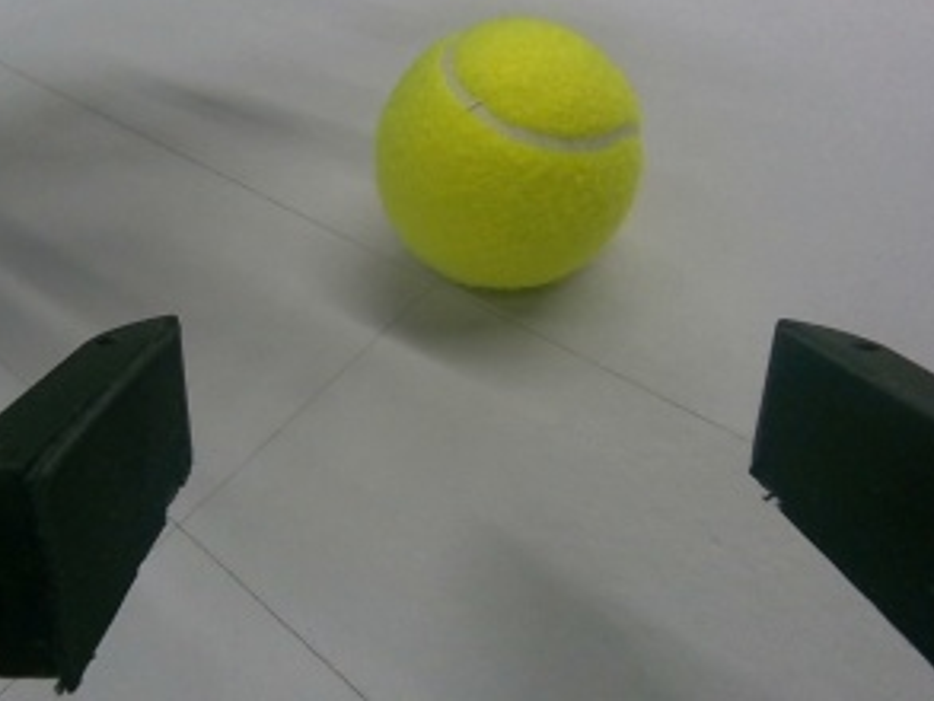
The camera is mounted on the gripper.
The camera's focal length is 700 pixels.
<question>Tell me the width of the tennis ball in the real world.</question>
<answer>6.0 centimeters</answer>
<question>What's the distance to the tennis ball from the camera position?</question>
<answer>14.8 centimeters</answer>
